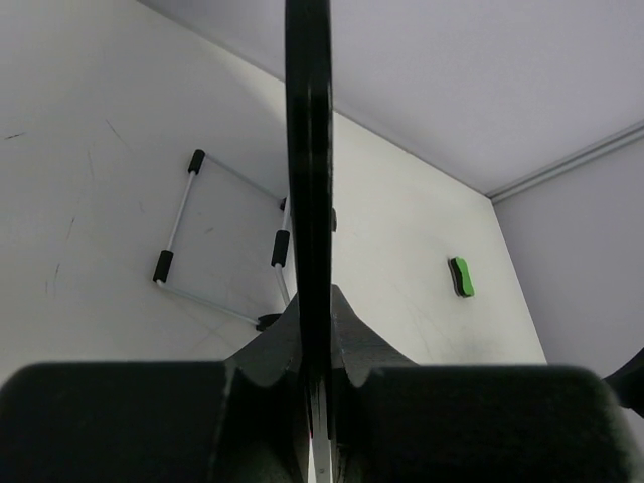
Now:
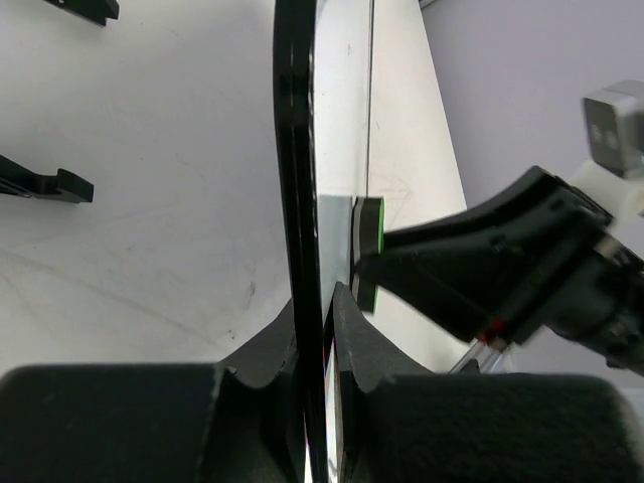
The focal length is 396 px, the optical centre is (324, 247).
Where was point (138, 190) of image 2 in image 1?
hidden
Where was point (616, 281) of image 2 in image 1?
out of view
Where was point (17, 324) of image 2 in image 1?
hidden
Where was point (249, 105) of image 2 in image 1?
[397, 282]
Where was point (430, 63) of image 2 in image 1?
[505, 247]
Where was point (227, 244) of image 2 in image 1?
hidden
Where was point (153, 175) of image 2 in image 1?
hidden
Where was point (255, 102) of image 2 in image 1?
[400, 280]
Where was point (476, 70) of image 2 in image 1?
[545, 253]
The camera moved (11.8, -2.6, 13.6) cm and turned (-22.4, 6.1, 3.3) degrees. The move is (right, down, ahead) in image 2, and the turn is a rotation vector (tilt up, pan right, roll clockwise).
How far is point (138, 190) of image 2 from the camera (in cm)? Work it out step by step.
Same point in image 1: hidden, so can't triangulate
Depth by eye ≈ 30.9 cm
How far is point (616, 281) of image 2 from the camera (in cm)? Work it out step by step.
Same point in image 1: out of view, so can't triangulate
Depth by eye ≈ 21.6 cm
